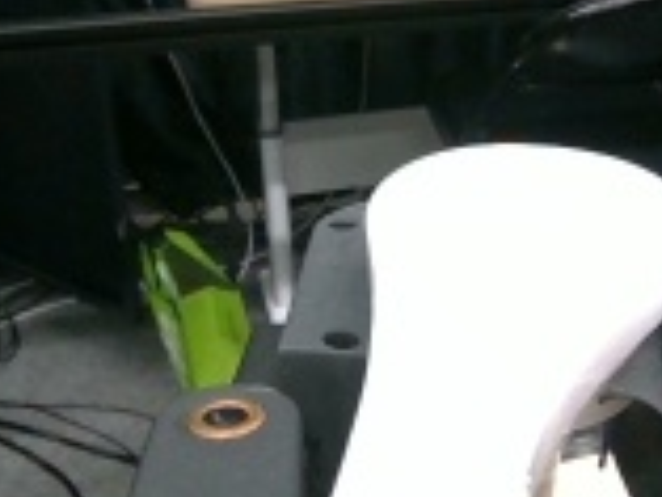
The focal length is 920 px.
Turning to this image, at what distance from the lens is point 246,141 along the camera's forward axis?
1.997 meters

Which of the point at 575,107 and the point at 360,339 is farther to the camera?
the point at 575,107

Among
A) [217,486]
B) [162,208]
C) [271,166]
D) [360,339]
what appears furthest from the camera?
[162,208]

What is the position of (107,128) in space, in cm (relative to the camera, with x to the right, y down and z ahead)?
(-36.5, -20.0, 155.8)

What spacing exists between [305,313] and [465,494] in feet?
0.086

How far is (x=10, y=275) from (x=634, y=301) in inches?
81.55

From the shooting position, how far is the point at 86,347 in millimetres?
1809

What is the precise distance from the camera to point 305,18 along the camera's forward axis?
1015mm

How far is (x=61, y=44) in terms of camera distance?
3.146ft

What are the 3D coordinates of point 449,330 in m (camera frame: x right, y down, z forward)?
(0.011, 0.007, 0.081)

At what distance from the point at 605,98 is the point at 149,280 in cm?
81.9

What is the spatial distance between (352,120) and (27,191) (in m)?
0.628

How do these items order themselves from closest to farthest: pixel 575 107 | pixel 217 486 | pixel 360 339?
pixel 217 486 → pixel 360 339 → pixel 575 107

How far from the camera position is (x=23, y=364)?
1765mm

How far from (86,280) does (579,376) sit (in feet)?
5.800

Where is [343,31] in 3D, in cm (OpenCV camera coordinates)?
(1.7, -24.4, 102.7)

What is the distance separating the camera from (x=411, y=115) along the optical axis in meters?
1.713

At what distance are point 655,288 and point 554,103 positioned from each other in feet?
4.857

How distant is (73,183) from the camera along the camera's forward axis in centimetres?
167.1

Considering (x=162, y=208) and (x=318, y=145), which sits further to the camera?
(x=162, y=208)

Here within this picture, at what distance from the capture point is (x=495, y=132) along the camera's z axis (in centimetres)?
139.2

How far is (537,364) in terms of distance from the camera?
0.254 ft
